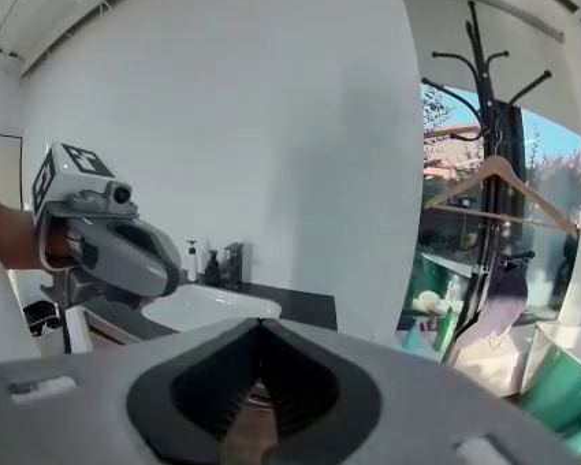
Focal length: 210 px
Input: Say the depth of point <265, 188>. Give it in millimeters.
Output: 767
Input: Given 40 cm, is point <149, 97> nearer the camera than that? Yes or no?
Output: No.
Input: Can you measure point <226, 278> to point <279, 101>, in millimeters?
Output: 729
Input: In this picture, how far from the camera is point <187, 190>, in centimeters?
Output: 81.3
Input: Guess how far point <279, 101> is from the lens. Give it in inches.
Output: 27.5
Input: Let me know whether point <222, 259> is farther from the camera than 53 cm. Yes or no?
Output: Yes.
